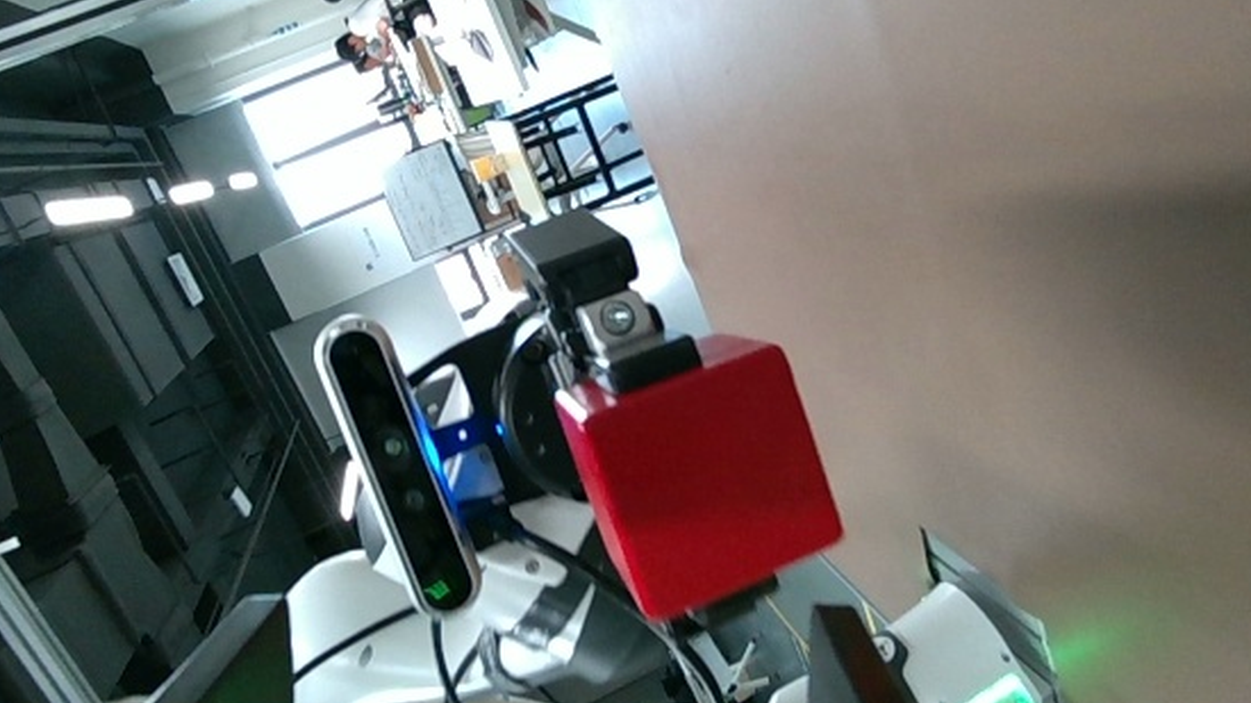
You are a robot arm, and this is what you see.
Q1. I need the width of the red block located at (699, 469). Report lengths in meters.
A1. 0.064

Q2. i need the depth for the red block located at (699, 469)
Report lengths in meters.
A2. 0.245

